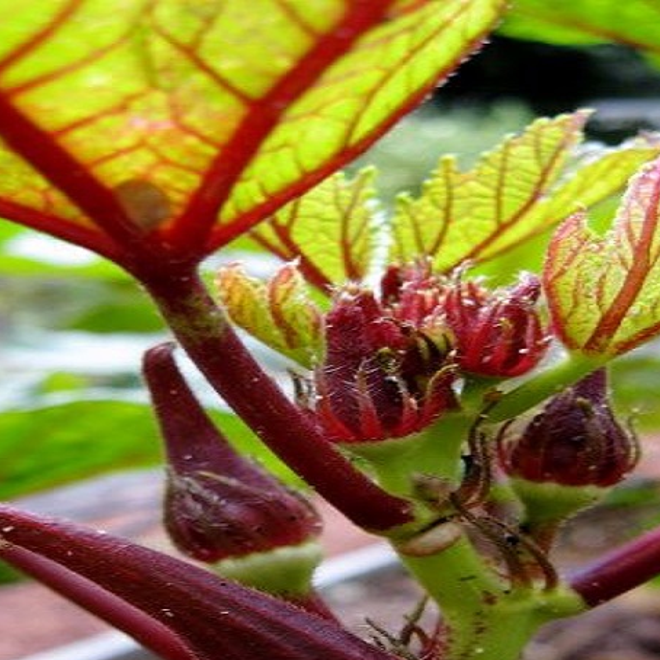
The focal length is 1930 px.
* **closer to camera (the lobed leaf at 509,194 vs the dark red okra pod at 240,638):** the dark red okra pod
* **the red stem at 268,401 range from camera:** 194 millimeters
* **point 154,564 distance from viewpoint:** 191 millimeters
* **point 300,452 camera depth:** 195 millimeters
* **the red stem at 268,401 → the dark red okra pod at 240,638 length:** 24 millimeters
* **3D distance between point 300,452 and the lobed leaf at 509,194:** 56 millimeters
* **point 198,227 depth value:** 189 millimeters
